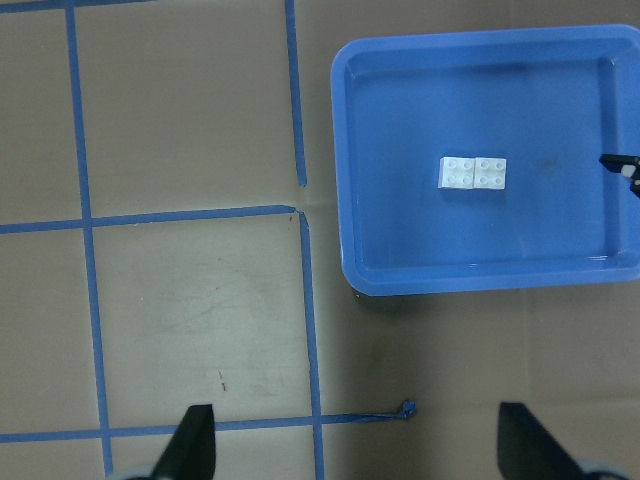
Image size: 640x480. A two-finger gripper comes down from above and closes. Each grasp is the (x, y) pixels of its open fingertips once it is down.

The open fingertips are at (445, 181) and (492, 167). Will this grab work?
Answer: No

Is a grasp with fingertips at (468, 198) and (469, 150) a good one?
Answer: Yes

